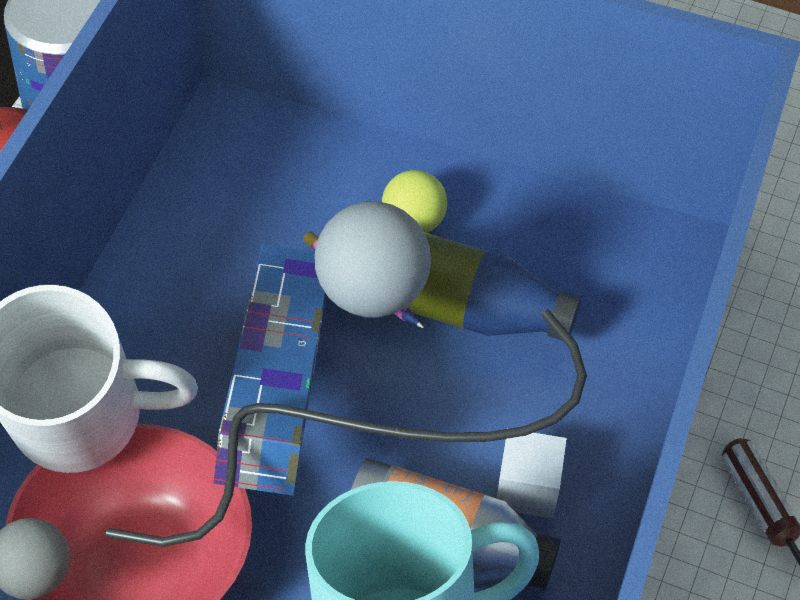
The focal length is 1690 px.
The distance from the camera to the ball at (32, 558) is 87.8 centimeters.
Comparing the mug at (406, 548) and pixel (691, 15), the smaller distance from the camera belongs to the mug at (406, 548).
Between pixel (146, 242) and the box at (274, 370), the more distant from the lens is pixel (146, 242).
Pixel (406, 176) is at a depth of 109.6 centimeters.
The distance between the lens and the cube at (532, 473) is 97.5 centimeters.
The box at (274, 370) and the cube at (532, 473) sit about 16.2 centimeters from each other.
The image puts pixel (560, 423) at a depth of 103.7 centimeters.
